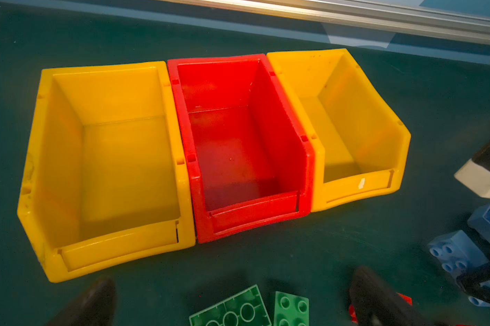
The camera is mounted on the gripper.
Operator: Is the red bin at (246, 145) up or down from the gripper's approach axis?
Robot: The gripper should go down.
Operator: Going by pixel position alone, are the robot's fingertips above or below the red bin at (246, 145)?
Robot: The robot's fingertips appear below the red bin at (246, 145) in the photo.
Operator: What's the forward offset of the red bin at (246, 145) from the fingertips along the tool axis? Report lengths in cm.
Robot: 20.4 centimetres in the pointing direction.
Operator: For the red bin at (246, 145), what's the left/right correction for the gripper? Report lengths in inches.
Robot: About 1.0 inches to the right.
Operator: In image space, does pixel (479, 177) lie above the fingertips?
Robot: Yes.
